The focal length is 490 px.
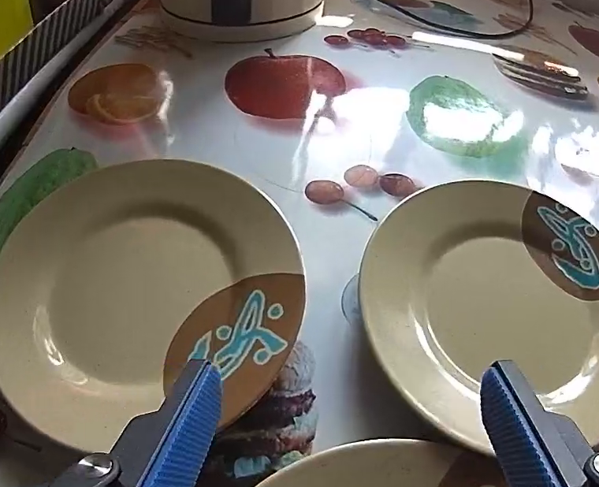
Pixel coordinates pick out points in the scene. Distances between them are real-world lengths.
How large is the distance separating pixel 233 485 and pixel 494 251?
0.533ft

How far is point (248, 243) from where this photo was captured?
21.7cm

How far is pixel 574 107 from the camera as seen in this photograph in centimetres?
33.4

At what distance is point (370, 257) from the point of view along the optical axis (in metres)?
0.209

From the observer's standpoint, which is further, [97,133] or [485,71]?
[485,71]

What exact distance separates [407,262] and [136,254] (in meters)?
0.125

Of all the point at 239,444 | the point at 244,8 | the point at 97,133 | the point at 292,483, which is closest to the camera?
the point at 292,483

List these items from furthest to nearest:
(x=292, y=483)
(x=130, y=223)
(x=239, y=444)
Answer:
(x=130, y=223) > (x=239, y=444) > (x=292, y=483)

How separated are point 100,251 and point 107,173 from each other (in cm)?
4.3

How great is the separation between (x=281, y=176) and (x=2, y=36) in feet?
0.920

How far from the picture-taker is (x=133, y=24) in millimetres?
371

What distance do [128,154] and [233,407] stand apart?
0.169 m

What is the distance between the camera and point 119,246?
0.722 feet

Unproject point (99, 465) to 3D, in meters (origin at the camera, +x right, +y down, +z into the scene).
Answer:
(-0.036, 0.039, 0.074)

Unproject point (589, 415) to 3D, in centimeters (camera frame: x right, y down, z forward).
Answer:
(12.0, 7.3, 16.7)

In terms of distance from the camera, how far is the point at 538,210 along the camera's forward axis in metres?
0.235

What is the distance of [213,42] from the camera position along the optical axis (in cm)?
35.1

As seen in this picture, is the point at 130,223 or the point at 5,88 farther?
the point at 5,88

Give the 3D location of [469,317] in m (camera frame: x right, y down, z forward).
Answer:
(0.076, 0.034, 0.205)

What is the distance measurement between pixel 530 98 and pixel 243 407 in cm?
31.2

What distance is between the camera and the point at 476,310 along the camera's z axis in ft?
0.682

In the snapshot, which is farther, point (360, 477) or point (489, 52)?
point (489, 52)

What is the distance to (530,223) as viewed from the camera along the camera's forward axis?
0.764 ft
